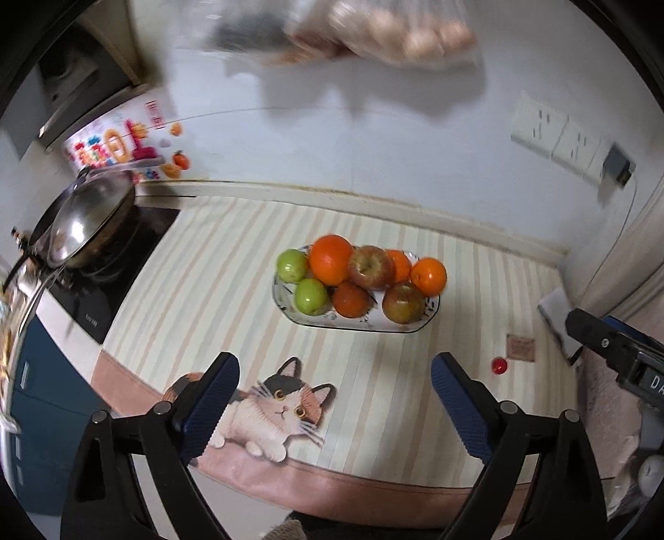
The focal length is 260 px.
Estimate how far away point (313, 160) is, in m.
0.464
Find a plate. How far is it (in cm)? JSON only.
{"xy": [374, 321], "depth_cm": 39.7}
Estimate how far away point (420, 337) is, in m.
0.392
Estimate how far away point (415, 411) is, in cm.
32.9
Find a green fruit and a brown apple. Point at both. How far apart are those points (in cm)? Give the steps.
Green fruit: at (291, 263), depth ≈ 39.0 cm
Brown apple: at (369, 265), depth ≈ 34.6 cm
Offset across the image ≈ 11.5 cm
Depth offset = 39.0 − 34.6 = 4.4 cm
Straight-line distance = √(offset across the image² + depth offset²) = √(11.5² + 4.4²) = 12.3 cm
